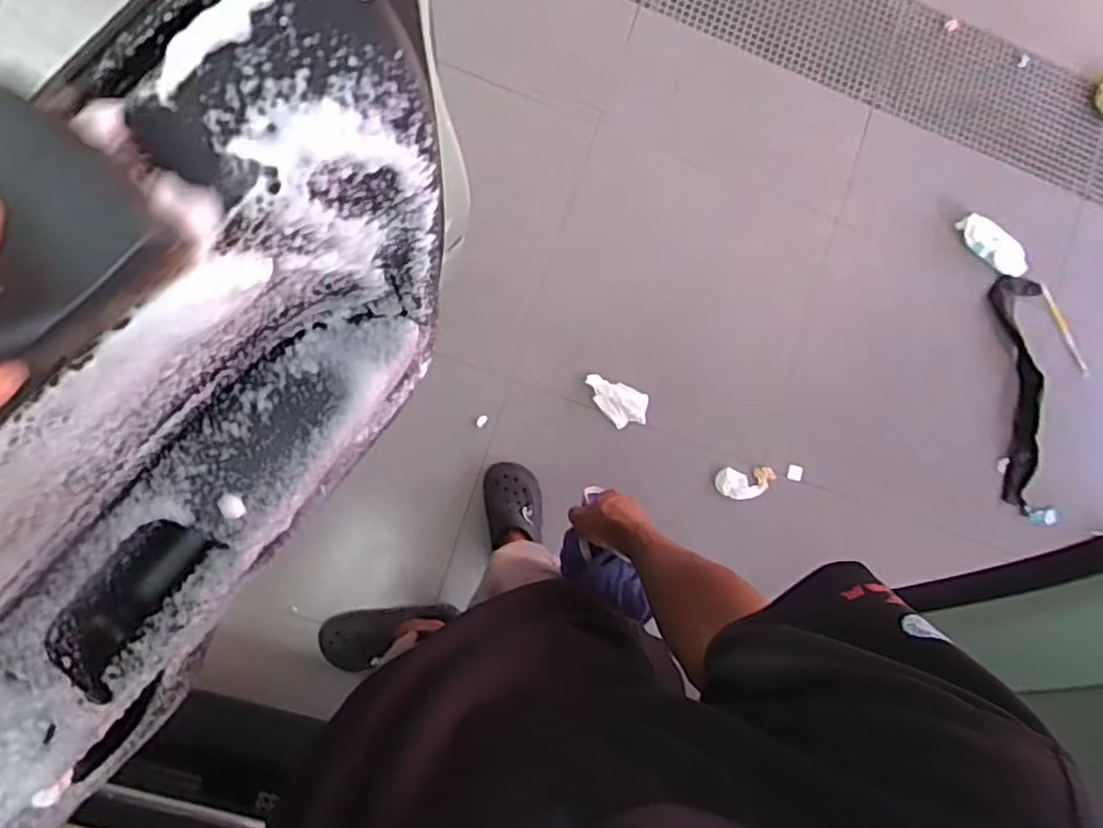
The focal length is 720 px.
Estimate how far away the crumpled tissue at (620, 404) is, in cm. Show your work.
Endpoints: (584, 382), (647, 409)
Physical size ~ 15.1 cm
Apparent size = sqrt((647 - 584)**2 + (409 - 382)**2) = 69 px
Depth = focal length * physical size / apparent size = 720 * 15.1 / 69 = 157.6 cm
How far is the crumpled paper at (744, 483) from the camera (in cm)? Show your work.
Endpoints: (713, 480), (775, 480)
Physical size ~ 14.4 cm
Apparent size = 775 - 713 = 62 px
Depth = focal length * physical size / apparent size = 720 * 14.4 / 62 = 167.2 cm
